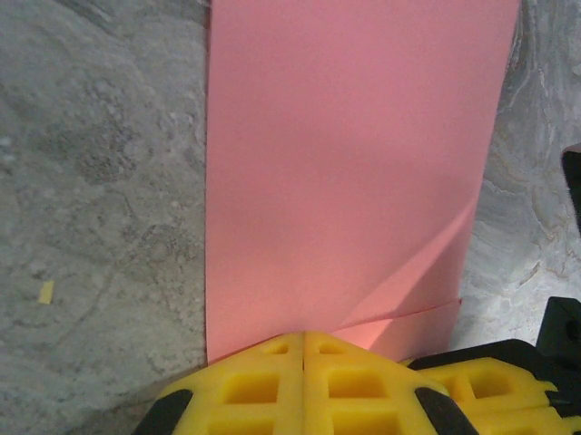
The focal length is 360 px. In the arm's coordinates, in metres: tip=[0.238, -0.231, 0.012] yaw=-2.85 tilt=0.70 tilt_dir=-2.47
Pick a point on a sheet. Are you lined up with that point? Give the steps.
Sheet: pixel (345, 163)
Going straight down, the gripper lands at: (297, 349)
Offset right in the image: about 0.015 m
Offset up in the image: about 0.049 m
Image right, in the arm's axes = (cos(yaw), sin(yaw)) = (cos(-2.85), sin(-2.85)) = (-0.958, -0.287)
Image up, in the arm's axes = (-sin(yaw), cos(yaw)) = (0.287, -0.958)
Move = offset right * image right + offset up * image up = 0.015 * (-0.958, -0.287) + 0.049 * (0.287, -0.958) = (0.000, -0.051) m
New position = tip + move = (0.238, -0.231) + (0.000, -0.051) = (0.238, -0.282) m
Length of the move = sqrt(0.000^2 + (-0.051)^2) = 0.051 m
Lined up (within 0.02 m)? 0.051 >= 0.02, so no
